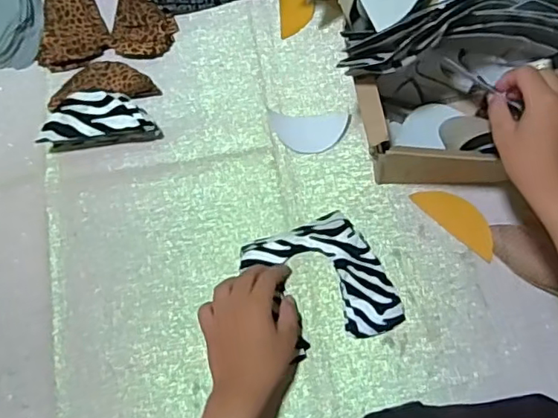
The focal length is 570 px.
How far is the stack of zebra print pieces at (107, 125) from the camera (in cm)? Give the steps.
Edge pixels: (36, 142), (159, 127)
Actual size ≈ 14.1 cm
Size in pixels = √((159 − 36)² + (142 − 127)²) = 124 px
Distance from the camera = focal length × actual size / size in pixels = 570 × 14.1 / 124 = 64.8 cm
